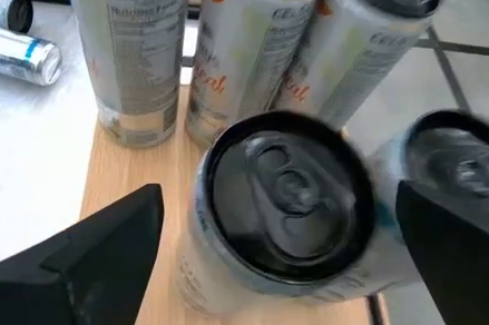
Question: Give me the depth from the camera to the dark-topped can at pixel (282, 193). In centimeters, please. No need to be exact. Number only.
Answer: 11

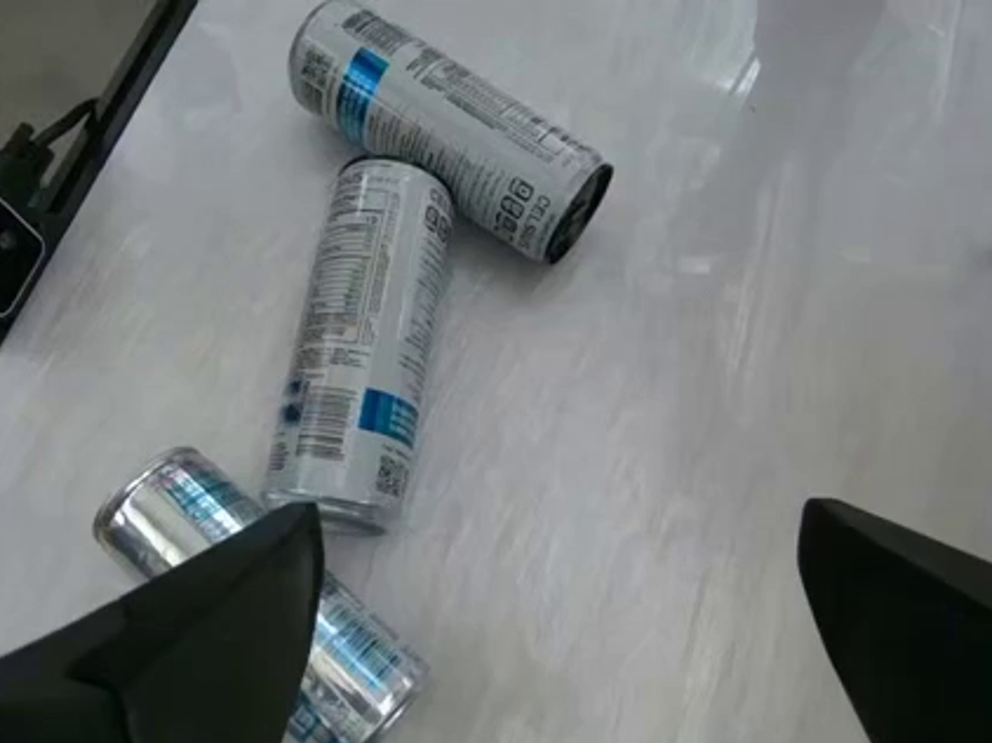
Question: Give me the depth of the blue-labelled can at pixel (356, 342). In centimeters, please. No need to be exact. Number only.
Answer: 31

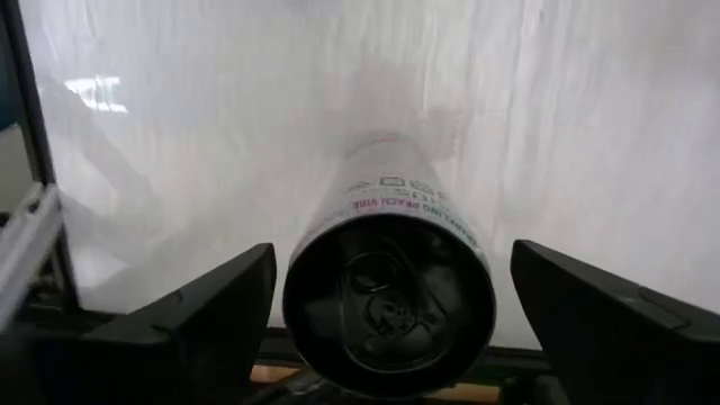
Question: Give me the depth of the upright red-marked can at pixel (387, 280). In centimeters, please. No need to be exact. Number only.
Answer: 9

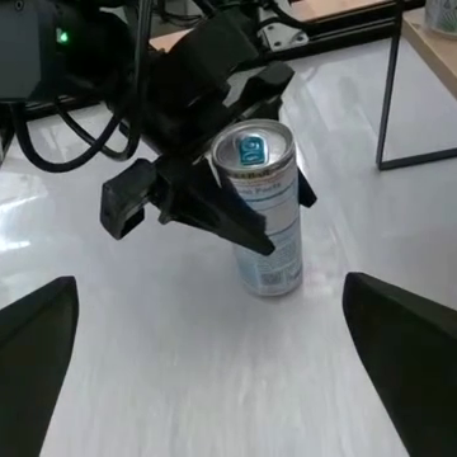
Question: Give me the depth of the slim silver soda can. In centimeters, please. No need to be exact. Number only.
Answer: 26

